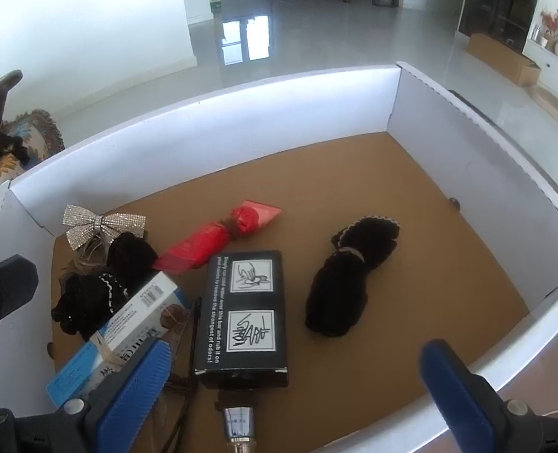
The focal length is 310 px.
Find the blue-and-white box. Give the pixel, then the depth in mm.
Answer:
(128, 335), 194 mm

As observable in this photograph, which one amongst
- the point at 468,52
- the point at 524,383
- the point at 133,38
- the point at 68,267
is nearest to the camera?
the point at 524,383

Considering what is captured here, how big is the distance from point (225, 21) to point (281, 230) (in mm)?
3168

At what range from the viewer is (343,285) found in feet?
0.692

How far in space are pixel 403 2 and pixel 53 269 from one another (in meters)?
4.382

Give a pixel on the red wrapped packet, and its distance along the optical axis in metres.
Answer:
(213, 237), 0.251 metres

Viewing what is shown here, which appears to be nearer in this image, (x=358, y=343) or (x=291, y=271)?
(x=358, y=343)

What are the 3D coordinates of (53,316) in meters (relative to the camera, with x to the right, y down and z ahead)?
(-0.179, 0.066, 0.187)

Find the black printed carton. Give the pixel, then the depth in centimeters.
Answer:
(244, 310), 19.9 centimeters

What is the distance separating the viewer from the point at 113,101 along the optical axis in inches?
64.32

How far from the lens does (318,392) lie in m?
0.199

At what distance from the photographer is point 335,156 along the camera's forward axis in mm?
353

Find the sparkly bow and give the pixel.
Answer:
[103, 223]

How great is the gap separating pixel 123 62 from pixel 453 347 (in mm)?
2054

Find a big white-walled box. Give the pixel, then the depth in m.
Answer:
(208, 105), 0.281 m

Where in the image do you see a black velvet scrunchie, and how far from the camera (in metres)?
(345, 282), 0.211 metres

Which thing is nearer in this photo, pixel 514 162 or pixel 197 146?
pixel 514 162

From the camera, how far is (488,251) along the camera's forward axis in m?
0.262

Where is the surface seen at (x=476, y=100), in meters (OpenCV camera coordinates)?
(1.230, -0.837, 1.541)

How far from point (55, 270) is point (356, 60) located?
210.9 centimetres

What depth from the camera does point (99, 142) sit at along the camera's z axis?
258mm

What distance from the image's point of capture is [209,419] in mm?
189

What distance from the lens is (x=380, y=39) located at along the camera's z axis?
2.147 metres
